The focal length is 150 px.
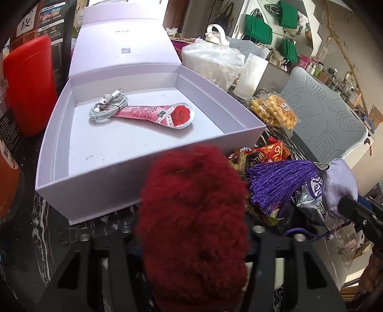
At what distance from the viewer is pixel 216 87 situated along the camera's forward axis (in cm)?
20.2

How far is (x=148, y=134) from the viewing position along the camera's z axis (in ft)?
0.584

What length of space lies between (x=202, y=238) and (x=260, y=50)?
0.725m

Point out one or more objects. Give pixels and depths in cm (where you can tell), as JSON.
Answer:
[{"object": "dark red fluffy ball", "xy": [194, 216], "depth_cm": 6.8}, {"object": "pink sachet", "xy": [165, 115], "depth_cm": 19.2}, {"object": "red container", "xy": [29, 84]}, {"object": "coiled white cable", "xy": [107, 108]}, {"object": "open white box", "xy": [146, 166], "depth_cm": 9.5}]

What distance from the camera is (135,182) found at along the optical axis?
0.100 m

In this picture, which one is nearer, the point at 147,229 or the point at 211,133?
the point at 147,229

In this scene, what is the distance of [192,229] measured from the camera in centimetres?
6.5

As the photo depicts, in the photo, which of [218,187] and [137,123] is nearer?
[218,187]

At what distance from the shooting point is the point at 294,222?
14.3cm

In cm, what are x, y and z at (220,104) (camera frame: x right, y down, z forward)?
(4.4, -8.8, 20.7)

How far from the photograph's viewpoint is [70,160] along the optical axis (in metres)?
0.126

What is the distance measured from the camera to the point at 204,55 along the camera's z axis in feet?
0.774

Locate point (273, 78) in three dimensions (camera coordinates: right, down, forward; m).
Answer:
(1.232, -1.230, 1.655)

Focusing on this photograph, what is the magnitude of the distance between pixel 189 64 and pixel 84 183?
29.0 cm

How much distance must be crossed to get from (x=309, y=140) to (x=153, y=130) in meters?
0.578

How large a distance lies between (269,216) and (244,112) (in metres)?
0.131

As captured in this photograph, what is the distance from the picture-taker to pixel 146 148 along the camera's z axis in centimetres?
16.3

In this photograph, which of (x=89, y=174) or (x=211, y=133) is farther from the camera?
(x=211, y=133)
